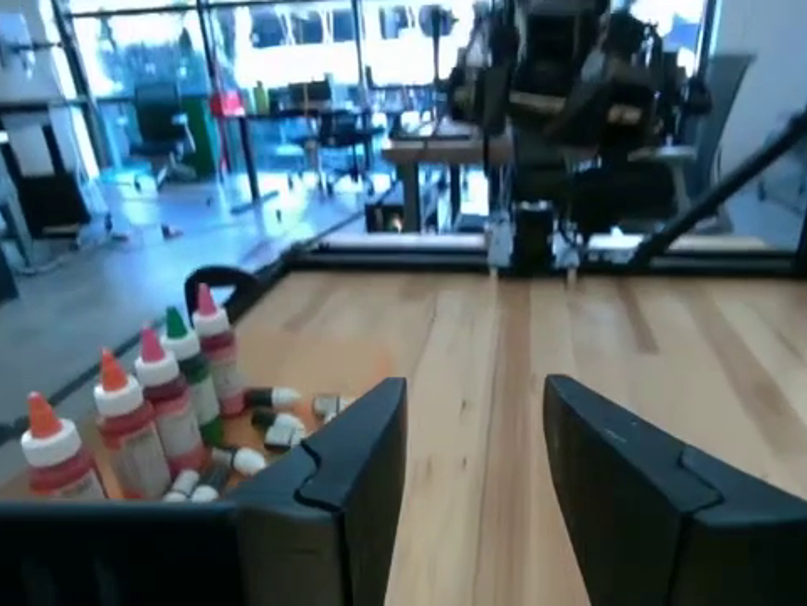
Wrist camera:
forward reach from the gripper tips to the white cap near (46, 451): 0.160 m
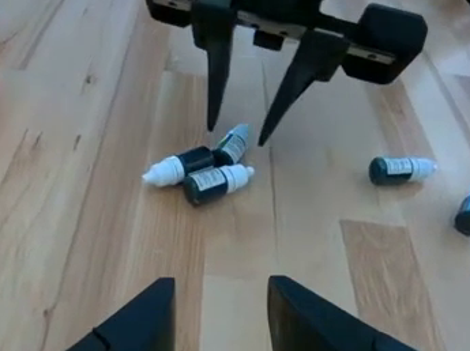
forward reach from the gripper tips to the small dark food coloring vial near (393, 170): 0.201 m
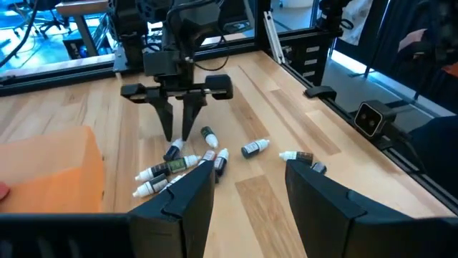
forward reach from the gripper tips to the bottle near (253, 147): 0.230 m
